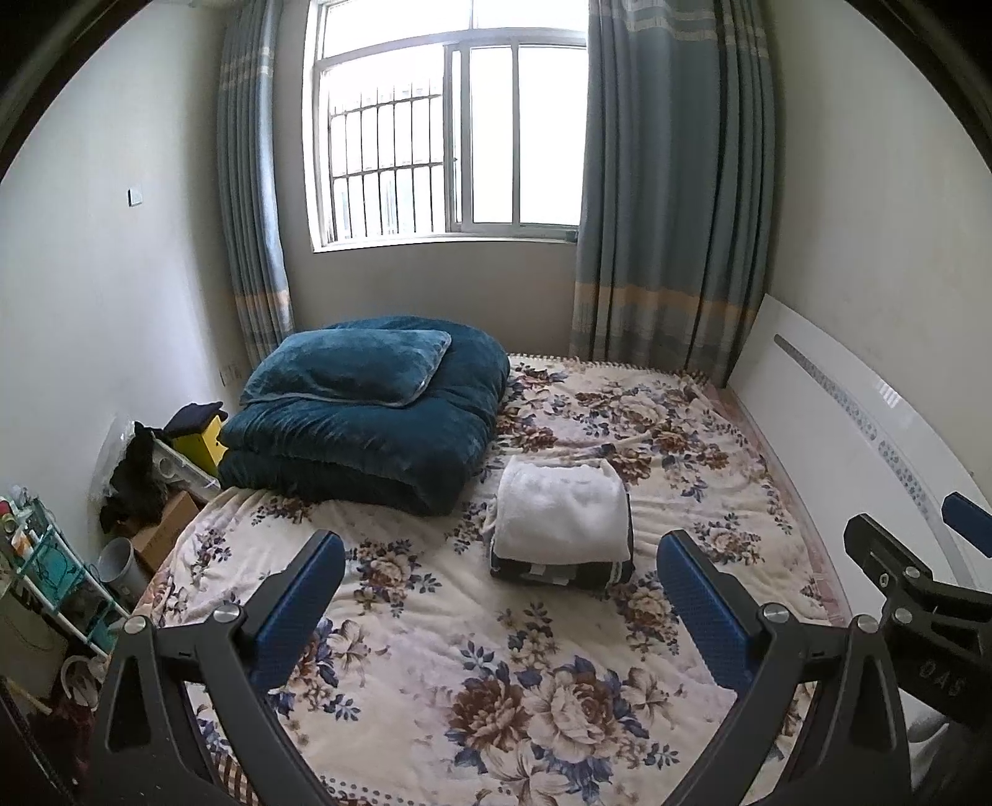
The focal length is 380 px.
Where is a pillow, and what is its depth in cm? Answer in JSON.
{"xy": [356, 364], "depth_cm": 101.3}
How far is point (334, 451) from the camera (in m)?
0.85
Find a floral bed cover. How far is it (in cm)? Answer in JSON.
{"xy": [434, 620], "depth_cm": 67.7}
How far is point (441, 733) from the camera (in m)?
0.48
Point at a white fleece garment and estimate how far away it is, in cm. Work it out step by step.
Pixel: (562, 509)
Opposite edges: (495, 508), (627, 515)
Span in pixels = √((627 - 495)² + (515 - 508)²) = 132 px
True span ≈ 24.7 cm
Depth = focal length × true span / span in pixels = 380 × 24.7 / 132 = 71.1 cm
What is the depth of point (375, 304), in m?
1.86
